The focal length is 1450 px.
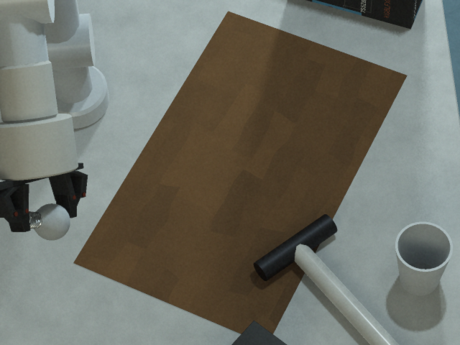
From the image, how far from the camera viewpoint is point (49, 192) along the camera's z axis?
72.82 inches

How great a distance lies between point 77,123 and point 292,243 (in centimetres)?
33.4

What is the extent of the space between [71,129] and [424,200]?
55.6 cm

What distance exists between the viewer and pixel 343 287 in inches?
68.26

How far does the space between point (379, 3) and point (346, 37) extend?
0.206 feet

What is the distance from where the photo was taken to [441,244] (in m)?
1.72

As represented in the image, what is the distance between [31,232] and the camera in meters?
1.82

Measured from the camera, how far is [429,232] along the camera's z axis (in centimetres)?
172.2

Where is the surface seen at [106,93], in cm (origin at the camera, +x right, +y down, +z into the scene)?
(-16.1, -10.3, 189.2)

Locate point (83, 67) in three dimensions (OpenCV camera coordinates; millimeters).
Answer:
(-185, -133, 1833)

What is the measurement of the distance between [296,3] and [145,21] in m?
0.21

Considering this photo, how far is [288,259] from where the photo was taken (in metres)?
1.76

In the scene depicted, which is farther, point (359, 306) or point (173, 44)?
point (173, 44)

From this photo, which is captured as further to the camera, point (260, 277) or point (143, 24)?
point (143, 24)

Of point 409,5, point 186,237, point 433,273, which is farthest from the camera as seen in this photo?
point 409,5

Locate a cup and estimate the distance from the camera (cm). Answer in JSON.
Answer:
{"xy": [422, 255], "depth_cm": 175.9}

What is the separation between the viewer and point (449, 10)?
2.93m

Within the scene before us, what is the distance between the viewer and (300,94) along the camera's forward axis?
1.92 meters
